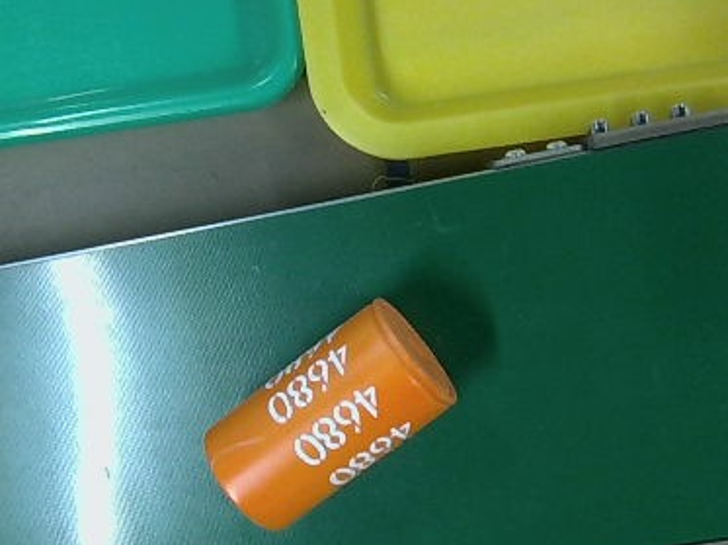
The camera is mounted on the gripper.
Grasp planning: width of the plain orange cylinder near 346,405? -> Roughly 45mm
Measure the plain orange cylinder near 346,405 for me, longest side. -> Roughly 86mm
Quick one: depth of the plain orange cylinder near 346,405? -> Roughly 302mm
